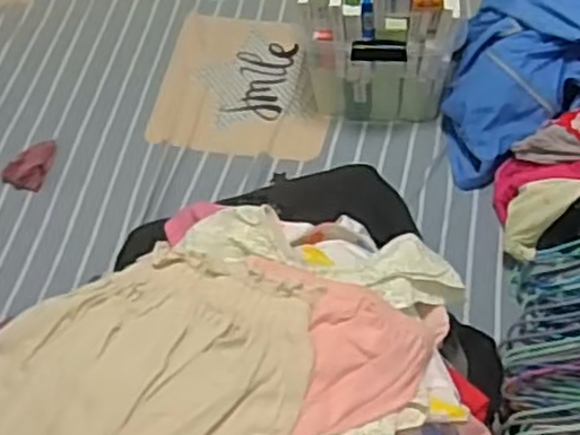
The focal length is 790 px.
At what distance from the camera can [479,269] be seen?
1222mm

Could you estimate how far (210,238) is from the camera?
0.83 metres

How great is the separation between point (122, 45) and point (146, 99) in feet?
0.54

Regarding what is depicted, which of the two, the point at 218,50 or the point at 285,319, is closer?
the point at 285,319

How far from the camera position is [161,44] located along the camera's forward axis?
1592mm

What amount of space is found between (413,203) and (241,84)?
1.389 feet

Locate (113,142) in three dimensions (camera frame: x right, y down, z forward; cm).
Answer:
(-31.8, -13.8, 144.9)

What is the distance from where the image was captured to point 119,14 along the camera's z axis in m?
1.64

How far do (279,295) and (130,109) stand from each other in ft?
2.75

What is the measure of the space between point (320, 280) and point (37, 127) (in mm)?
897

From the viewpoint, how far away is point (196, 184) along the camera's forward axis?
1380 mm

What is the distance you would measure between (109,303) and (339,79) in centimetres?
70.4

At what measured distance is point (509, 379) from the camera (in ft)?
3.48

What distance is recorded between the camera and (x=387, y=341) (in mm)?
748

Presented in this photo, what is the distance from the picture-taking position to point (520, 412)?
103.5 cm

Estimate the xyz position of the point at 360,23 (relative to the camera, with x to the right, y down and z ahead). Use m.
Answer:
(0.112, -0.311, 1.232)

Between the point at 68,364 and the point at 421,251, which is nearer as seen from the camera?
the point at 68,364

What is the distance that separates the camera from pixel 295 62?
1.52m

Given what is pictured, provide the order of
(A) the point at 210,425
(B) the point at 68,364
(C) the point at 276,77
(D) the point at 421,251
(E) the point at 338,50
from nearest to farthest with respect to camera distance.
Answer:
(A) the point at 210,425 < (B) the point at 68,364 < (D) the point at 421,251 < (E) the point at 338,50 < (C) the point at 276,77

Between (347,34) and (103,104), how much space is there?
532mm

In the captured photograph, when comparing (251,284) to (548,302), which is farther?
(548,302)

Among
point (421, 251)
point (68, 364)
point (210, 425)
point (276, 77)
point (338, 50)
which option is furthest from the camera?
point (276, 77)

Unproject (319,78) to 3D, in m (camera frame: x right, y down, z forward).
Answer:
(0.053, -0.249, 1.391)
